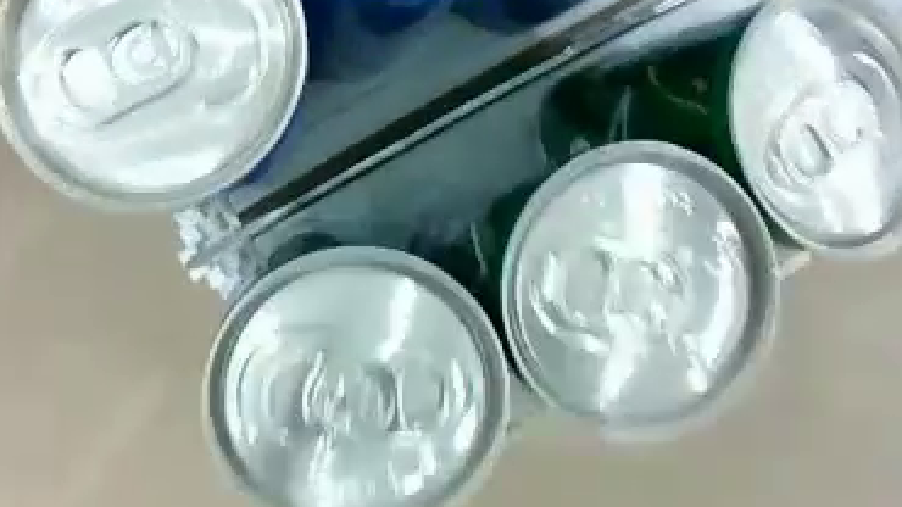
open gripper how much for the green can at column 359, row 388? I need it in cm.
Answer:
5.0 cm
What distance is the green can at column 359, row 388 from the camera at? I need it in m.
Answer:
0.148 m
